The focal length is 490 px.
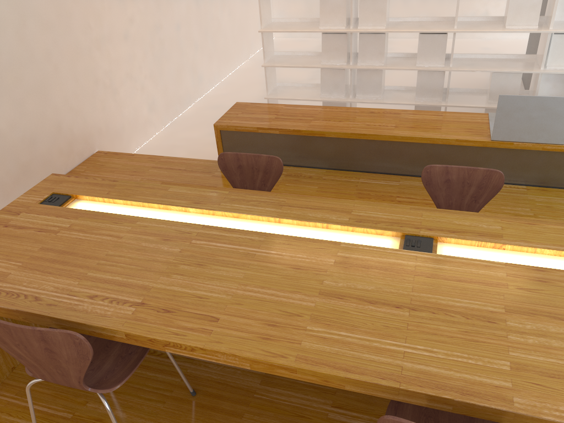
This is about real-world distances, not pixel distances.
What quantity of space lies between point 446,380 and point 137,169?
355 centimetres

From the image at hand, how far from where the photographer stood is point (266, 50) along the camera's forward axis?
4.86 m

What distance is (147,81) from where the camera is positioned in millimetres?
5246

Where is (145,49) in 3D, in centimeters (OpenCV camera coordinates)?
(-144, -171, 514)

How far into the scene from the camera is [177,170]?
13.5 ft

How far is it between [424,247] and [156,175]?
2952 millimetres

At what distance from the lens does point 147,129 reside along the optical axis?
5.33 m

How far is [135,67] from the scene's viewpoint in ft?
16.4

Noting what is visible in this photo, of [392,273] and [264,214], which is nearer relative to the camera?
[392,273]

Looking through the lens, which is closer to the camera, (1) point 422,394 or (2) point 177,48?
(1) point 422,394

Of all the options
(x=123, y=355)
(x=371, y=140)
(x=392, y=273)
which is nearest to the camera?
(x=392, y=273)

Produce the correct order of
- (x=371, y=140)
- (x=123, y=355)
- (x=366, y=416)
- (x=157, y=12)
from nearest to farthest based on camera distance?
(x=123, y=355) → (x=366, y=416) → (x=371, y=140) → (x=157, y=12)

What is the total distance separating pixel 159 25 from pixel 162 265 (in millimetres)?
4483

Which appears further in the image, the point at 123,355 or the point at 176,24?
the point at 176,24

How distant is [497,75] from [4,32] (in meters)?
3.99

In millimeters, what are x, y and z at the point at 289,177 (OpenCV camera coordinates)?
(64, -274, 3890)

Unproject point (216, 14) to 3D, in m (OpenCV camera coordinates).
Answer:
(-0.88, -2.67, 6.62)

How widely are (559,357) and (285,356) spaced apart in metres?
0.65

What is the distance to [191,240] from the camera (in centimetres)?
166

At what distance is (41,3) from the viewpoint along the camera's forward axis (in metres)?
3.78

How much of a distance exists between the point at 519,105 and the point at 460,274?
229 centimetres

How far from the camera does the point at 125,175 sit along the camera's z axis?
4.10 metres

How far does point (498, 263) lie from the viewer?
1.45 meters
